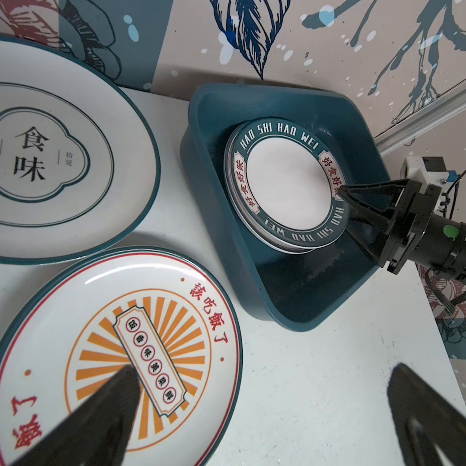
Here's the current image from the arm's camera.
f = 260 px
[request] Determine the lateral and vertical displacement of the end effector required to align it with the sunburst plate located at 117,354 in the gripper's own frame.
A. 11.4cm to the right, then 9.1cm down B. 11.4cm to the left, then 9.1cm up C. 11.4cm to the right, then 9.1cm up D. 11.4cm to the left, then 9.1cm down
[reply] D.
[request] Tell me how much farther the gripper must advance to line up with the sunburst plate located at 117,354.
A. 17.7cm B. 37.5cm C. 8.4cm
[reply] C.
